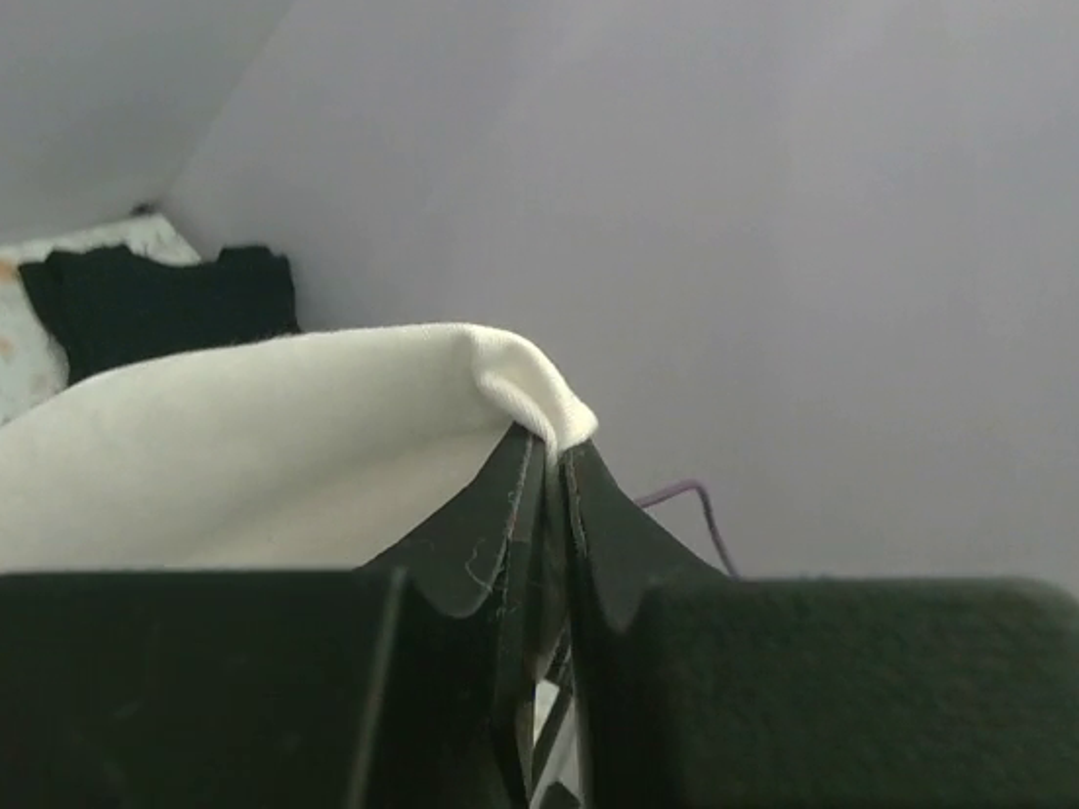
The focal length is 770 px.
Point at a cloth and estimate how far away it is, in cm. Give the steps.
Location: (122, 309)
Opposite edges: (43, 322), (288, 266)
Size in pixels = √((288 - 43)² + (322 - 266)²) = 251 px
Actual size ≈ 25.1 cm
Distance from the camera = focal length × actual size / size in pixels = 770 × 25.1 / 251 = 77.0 cm
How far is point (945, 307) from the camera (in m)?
0.684
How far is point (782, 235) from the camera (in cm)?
70.7
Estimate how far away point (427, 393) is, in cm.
15.9
